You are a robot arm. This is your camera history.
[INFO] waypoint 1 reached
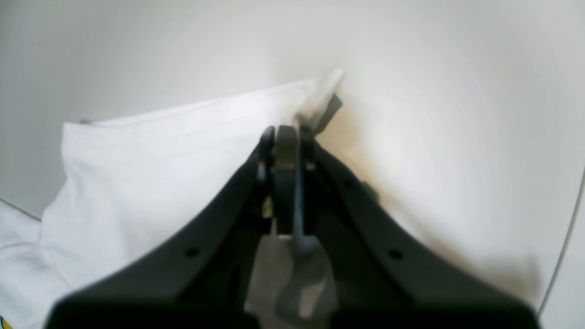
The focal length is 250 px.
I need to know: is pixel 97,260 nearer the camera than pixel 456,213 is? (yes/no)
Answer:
No.
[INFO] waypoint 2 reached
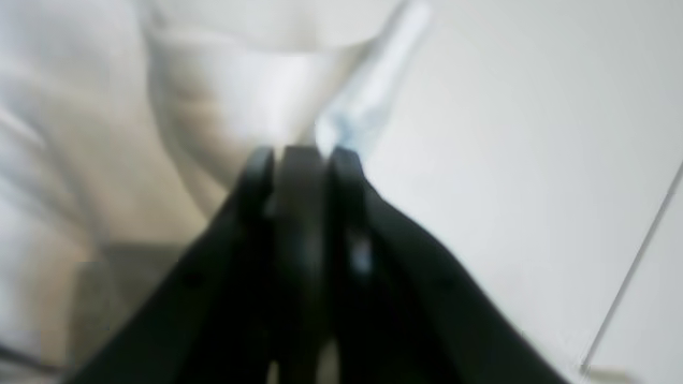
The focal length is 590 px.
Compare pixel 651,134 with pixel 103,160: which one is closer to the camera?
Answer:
Pixel 103,160.
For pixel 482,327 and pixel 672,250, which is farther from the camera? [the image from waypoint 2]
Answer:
Pixel 672,250.
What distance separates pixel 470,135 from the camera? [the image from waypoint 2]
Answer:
7.1 in.
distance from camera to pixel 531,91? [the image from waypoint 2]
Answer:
7.2 in.
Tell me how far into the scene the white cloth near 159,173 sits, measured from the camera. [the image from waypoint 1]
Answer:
6.0 in.
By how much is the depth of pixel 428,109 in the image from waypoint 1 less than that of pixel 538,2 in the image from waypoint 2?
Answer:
2.7 in.
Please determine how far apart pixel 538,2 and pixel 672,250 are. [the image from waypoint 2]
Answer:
3.5 in.
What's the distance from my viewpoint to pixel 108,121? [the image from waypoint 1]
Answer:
6.5 in.
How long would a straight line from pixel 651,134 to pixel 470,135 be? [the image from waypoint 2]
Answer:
2.3 in.
